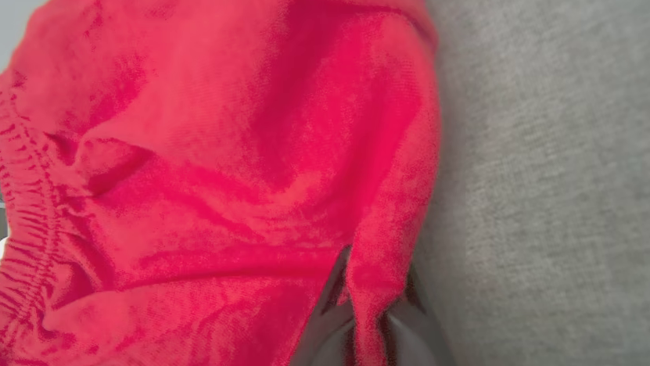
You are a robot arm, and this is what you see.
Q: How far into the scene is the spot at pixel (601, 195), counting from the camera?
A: 7.7 cm
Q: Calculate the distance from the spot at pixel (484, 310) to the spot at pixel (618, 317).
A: 2.9 cm
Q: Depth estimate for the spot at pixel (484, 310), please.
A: 9.3 cm
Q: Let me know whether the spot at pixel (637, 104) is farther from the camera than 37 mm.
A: yep
